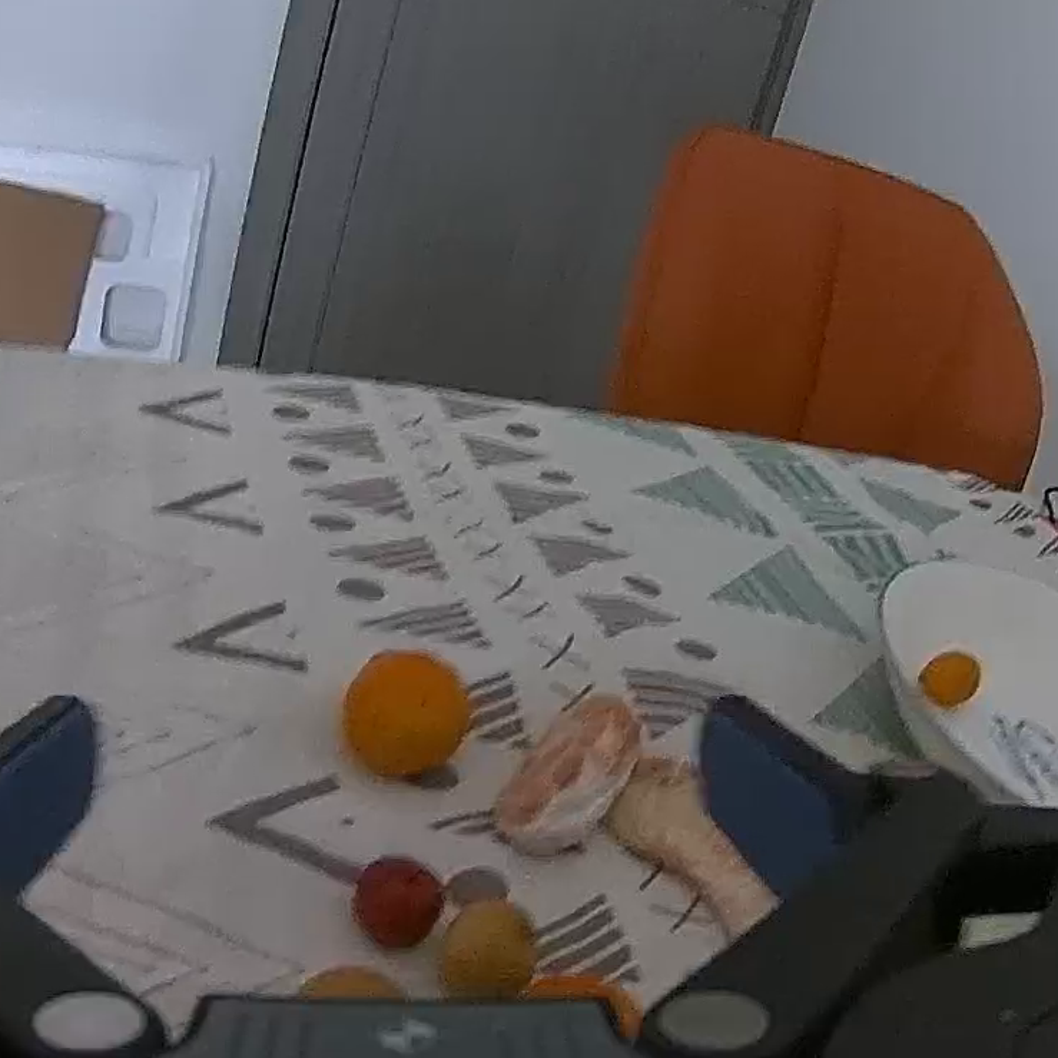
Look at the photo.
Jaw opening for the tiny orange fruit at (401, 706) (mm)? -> 39
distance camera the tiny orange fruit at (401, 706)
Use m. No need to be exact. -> 0.31
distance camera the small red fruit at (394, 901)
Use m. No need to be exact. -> 0.26
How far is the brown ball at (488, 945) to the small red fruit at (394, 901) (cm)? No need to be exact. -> 3
